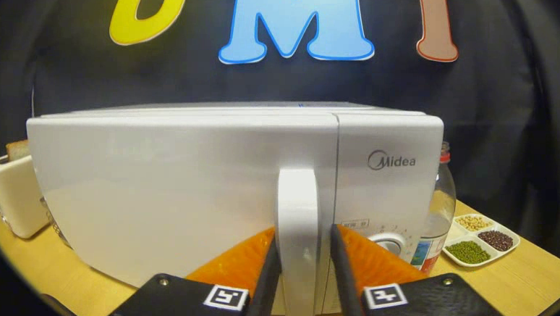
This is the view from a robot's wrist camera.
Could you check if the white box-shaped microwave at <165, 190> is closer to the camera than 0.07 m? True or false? false
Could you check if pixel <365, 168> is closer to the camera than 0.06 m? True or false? false
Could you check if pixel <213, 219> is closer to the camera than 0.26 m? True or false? true
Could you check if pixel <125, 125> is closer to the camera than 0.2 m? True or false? true
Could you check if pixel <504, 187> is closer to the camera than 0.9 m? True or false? true
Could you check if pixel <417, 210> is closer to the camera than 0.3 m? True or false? true
